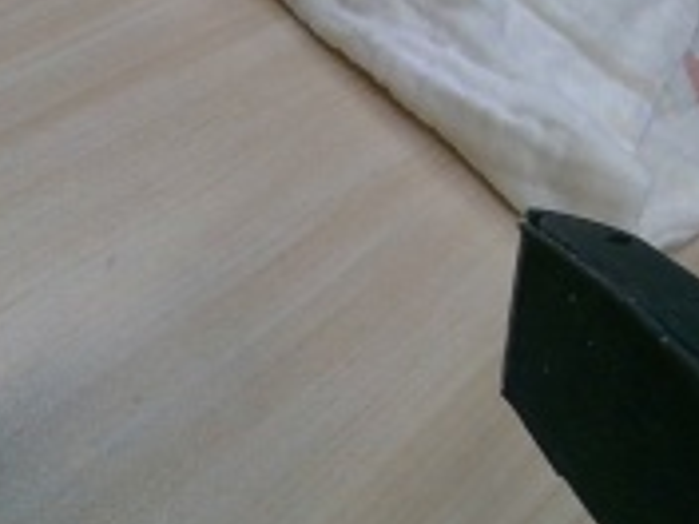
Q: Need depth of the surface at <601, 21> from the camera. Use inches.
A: ~8.7 in
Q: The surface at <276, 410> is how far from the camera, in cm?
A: ~14.0 cm
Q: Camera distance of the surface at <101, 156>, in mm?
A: ~150 mm
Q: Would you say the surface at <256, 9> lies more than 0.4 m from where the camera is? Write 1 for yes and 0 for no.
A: 0
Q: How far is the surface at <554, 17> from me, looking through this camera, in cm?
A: ~21.6 cm
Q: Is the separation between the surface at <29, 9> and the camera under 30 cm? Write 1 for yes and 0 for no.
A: 1
